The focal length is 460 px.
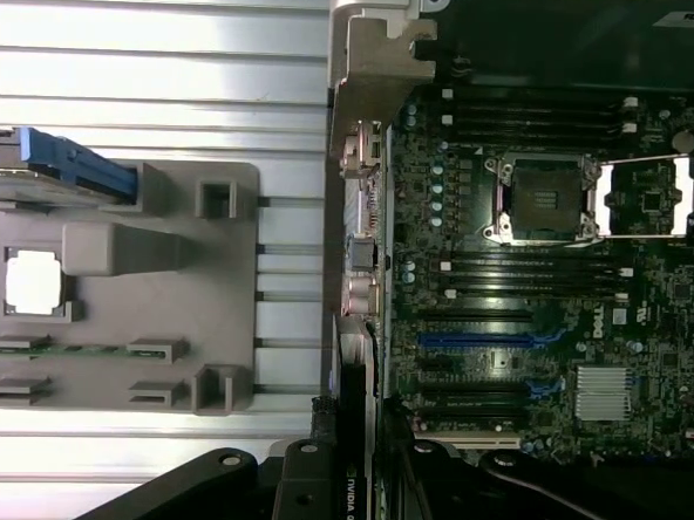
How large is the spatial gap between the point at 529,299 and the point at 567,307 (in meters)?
0.034

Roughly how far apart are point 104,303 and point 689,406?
0.500m

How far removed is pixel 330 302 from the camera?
37.6 cm

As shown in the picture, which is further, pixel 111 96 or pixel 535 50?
pixel 111 96

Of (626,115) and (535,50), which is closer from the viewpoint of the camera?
(535,50)

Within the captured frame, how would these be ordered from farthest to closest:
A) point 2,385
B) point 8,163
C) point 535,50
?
1. point 2,385
2. point 535,50
3. point 8,163

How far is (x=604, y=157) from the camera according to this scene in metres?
0.382

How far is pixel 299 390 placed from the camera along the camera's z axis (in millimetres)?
390

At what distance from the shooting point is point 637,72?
35.1cm

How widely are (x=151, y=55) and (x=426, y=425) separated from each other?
0.381m

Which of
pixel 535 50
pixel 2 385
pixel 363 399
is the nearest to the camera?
pixel 363 399

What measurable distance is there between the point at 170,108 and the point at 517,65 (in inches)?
10.88

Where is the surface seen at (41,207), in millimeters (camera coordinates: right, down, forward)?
(-245, -42, 363)

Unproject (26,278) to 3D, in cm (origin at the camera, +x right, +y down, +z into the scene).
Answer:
(-25.5, 1.5, 35.8)

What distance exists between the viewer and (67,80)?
0.381 metres

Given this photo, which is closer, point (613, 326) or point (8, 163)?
point (8, 163)

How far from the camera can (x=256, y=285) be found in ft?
1.270

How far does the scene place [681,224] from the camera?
0.338 metres

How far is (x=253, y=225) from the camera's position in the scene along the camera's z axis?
0.385 metres

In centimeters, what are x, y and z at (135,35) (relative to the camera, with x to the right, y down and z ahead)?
(-17.6, -18.7, 38.2)

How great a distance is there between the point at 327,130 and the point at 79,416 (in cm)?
32.0

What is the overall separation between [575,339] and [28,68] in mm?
508

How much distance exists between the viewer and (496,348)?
38.0cm
